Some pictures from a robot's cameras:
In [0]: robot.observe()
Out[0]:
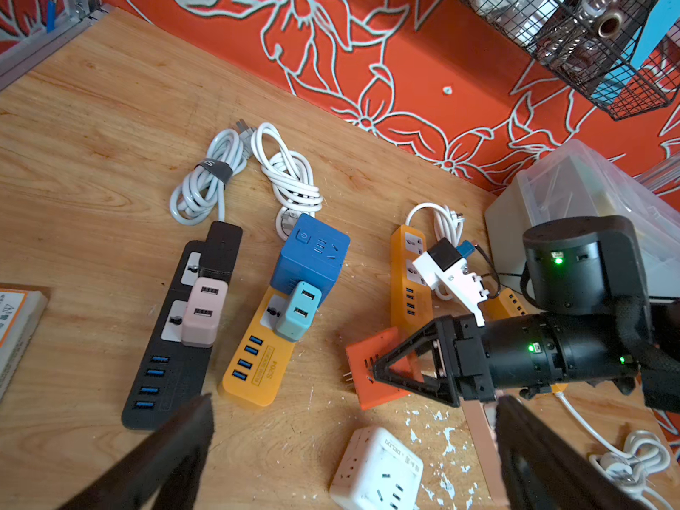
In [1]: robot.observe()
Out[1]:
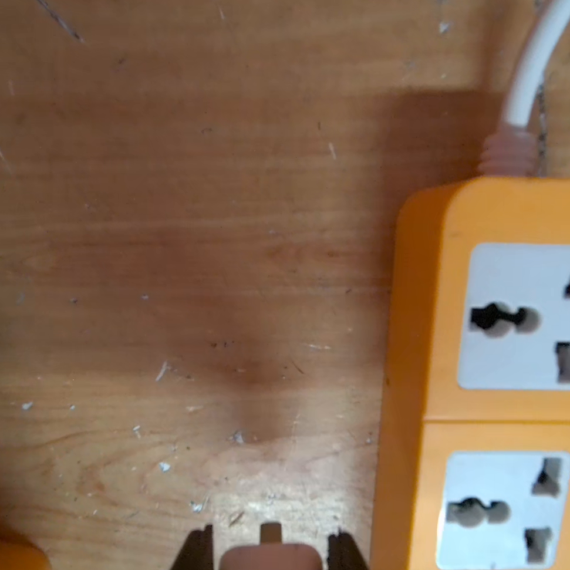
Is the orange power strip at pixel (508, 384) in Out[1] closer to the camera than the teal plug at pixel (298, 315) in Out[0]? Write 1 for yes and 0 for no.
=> 1
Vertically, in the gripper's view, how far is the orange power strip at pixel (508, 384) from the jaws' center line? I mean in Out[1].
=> Up 1.2 inches.
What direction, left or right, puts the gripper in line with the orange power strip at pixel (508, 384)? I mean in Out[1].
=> Right.
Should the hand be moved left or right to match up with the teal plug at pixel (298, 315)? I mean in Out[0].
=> Left.
